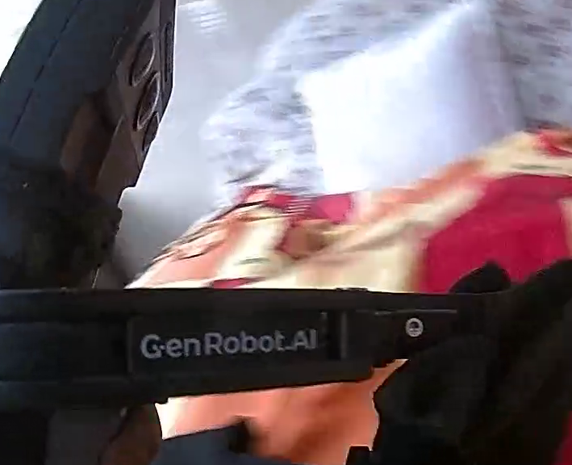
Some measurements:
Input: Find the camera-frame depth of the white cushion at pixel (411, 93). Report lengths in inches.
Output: 33.4 inches
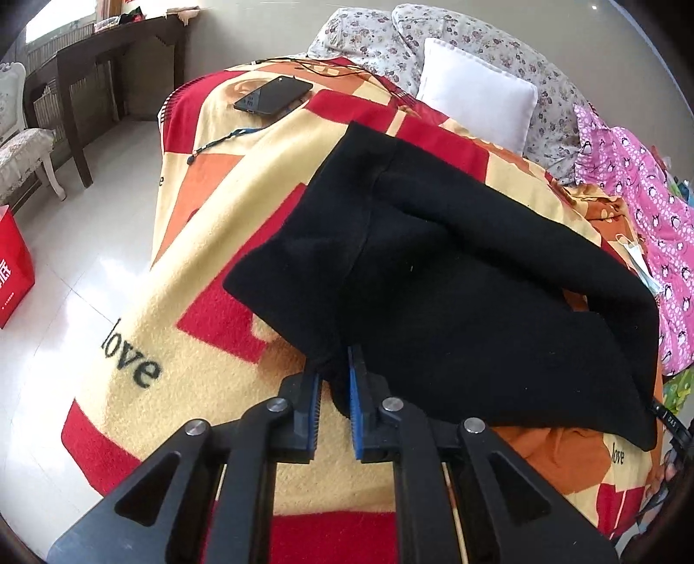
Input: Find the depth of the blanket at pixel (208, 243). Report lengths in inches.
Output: 6.6 inches
